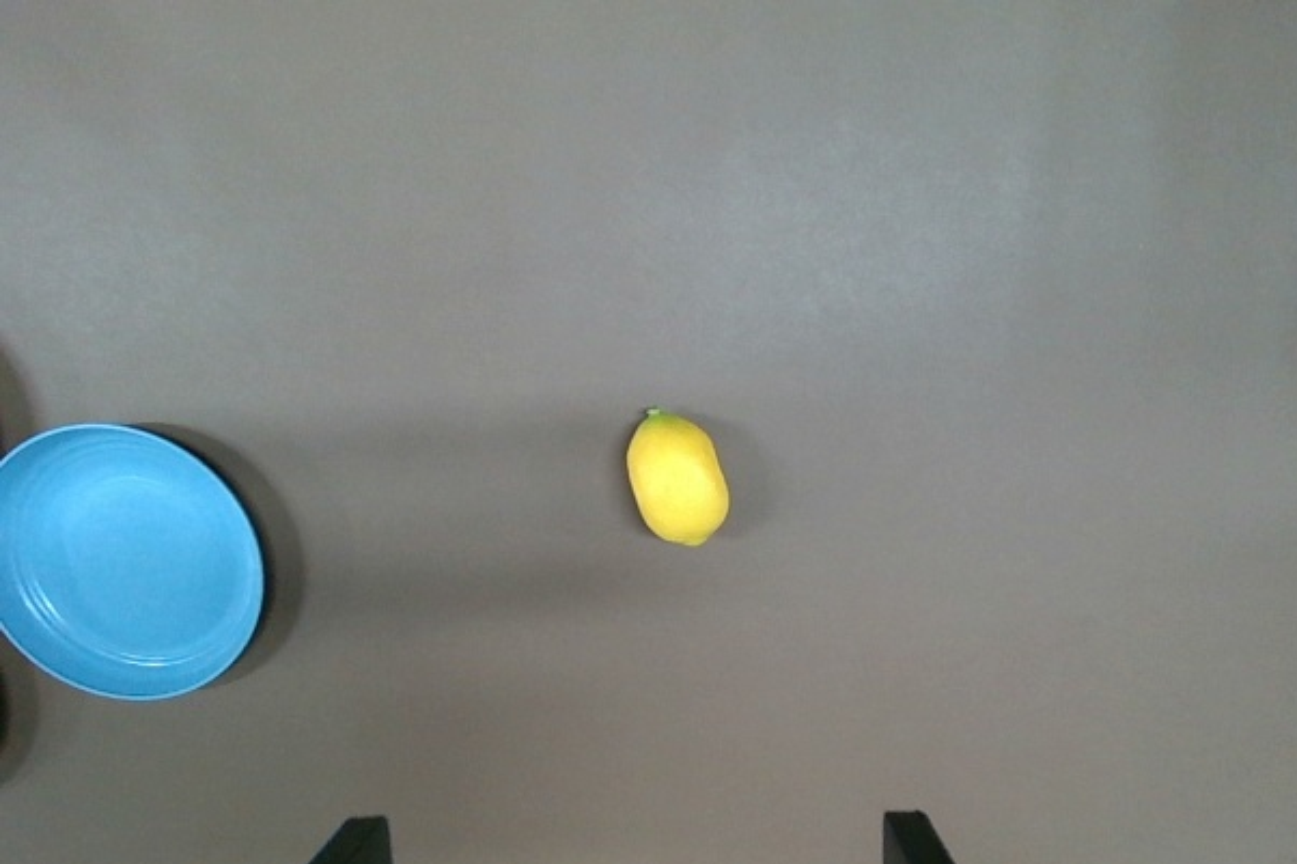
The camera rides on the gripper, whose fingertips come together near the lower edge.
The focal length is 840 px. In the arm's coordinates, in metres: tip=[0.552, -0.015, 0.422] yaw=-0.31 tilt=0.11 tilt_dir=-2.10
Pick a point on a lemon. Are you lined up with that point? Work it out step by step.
Lemon: pixel (677, 479)
Going straight down, the gripper lands at: (685, 485)
Gap right in the image: about -0.005 m
Gap up in the image: about 0.004 m
Image right, in the arm's axes = (cos(yaw), sin(yaw)) = (cos(-0.31), sin(-0.31)) = (0.952, -0.305)
Image up, in the arm's axes = (-sin(yaw), cos(yaw)) = (0.305, 0.952)
Move = gap right * image right + gap up * image up = -0.005 * (0.952, -0.305) + 0.004 * (0.305, 0.952) = (-0.004, 0.005) m
New position = tip + move = (0.552, -0.015) + (-0.004, 0.005) = (0.548, -0.010) m
Distance to move = sqrt((-0.004)^2 + 0.005^2) = 0.006 m
Lined up (within 0.02 m)? 0.006 < 0.02, so yes
